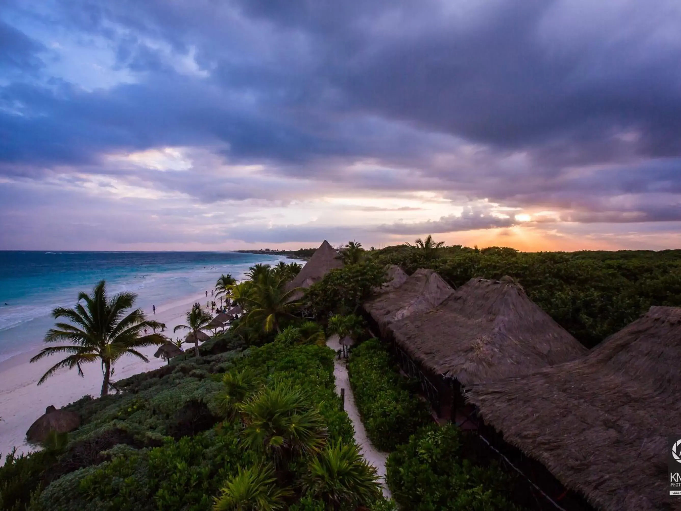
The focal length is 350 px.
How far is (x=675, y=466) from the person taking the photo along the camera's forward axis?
445 centimetres

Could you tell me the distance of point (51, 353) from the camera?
47.9ft

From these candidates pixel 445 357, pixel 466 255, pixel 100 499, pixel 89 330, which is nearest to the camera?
pixel 100 499

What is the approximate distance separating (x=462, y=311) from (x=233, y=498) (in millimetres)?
8005

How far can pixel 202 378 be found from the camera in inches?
462

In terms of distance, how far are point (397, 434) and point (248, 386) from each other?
3.59m

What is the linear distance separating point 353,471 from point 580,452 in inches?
132

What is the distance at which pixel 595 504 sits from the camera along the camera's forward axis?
14.9 ft

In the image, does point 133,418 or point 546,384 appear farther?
point 133,418

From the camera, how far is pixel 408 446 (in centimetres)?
713

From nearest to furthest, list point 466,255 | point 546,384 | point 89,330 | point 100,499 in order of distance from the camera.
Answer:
1. point 100,499
2. point 546,384
3. point 89,330
4. point 466,255

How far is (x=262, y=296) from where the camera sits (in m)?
16.7

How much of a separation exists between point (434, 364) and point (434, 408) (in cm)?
166

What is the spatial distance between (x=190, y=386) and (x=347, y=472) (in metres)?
6.45

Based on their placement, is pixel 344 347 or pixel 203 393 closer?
pixel 203 393

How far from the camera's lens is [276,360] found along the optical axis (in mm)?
11989

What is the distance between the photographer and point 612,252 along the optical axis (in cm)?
3577

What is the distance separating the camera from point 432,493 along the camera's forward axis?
5.83m

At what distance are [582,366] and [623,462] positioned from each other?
250 centimetres

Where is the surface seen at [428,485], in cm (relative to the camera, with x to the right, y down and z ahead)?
(150, 395, 603)

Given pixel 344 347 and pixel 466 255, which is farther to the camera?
pixel 466 255

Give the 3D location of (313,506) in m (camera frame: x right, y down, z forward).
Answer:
(-0.41, 3.73, 5.17)

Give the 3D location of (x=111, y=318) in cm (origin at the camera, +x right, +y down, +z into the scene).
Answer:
(-930, 256, 1396)
